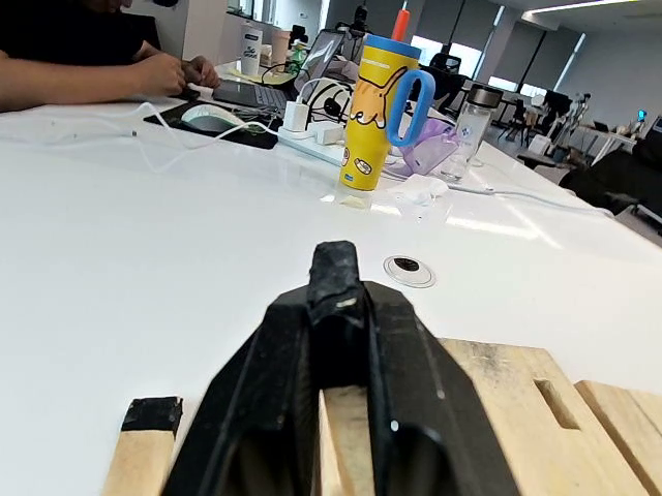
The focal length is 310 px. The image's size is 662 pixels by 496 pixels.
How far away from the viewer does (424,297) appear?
0.28 m

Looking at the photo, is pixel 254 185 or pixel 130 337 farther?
pixel 254 185

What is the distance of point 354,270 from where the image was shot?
84 millimetres

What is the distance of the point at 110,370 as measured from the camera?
0.607 feet

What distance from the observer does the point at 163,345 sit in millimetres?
204

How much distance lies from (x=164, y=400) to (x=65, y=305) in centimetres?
12.2

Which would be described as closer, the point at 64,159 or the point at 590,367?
the point at 590,367

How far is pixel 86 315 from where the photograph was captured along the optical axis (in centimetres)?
21.4

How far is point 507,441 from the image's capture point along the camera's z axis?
15.6 centimetres

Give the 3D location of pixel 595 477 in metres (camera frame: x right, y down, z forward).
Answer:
(0.123, 0.100, 0.147)

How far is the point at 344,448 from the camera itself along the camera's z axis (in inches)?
3.17

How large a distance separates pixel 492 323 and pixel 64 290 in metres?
0.33

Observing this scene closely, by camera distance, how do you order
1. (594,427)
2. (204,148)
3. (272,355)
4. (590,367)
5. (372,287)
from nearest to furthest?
(272,355) < (372,287) < (594,427) < (590,367) < (204,148)

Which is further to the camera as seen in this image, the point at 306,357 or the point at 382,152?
the point at 382,152

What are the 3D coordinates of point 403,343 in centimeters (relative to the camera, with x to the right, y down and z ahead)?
(1.4, 1.5, 6.4)

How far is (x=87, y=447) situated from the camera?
15.1cm

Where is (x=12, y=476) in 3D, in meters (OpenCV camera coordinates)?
(-0.147, 0.094, 0.136)

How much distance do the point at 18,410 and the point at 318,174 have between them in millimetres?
426

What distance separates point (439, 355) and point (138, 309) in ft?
0.76

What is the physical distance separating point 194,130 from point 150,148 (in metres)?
0.13

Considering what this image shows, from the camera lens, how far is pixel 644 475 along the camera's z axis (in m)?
0.15

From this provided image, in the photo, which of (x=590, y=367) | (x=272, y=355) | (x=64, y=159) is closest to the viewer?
(x=272, y=355)

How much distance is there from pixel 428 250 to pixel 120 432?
30.2 centimetres
